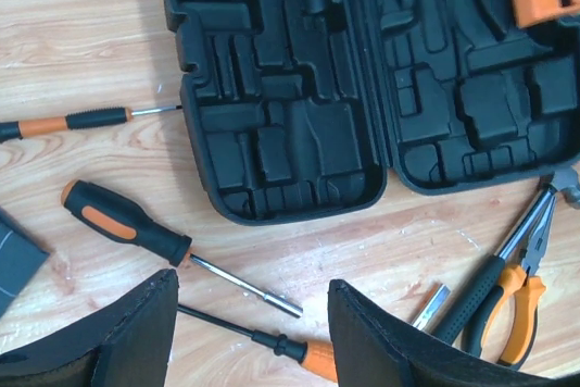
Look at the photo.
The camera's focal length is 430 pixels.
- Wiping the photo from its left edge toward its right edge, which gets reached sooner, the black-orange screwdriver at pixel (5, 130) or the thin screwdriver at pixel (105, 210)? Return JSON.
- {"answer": "the black-orange screwdriver"}
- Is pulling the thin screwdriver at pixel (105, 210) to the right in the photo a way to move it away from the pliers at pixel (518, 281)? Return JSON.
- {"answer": "no"}
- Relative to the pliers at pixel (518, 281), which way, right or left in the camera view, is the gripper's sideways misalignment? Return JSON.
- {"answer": "left"}
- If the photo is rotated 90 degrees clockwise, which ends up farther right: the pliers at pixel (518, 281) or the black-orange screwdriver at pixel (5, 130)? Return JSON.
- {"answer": "the black-orange screwdriver"}
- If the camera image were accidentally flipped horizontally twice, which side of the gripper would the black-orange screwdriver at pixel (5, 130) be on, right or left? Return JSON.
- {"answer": "left"}
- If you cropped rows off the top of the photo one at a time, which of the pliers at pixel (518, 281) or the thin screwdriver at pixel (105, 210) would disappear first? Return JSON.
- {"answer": "the thin screwdriver"}
